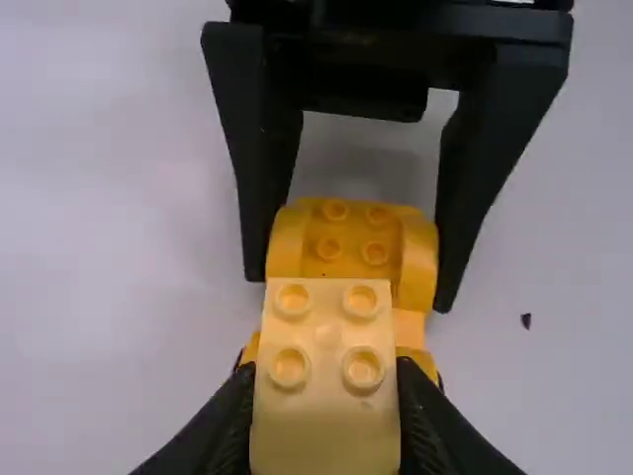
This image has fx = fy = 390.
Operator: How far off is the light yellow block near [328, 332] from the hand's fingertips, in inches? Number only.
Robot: 0.5
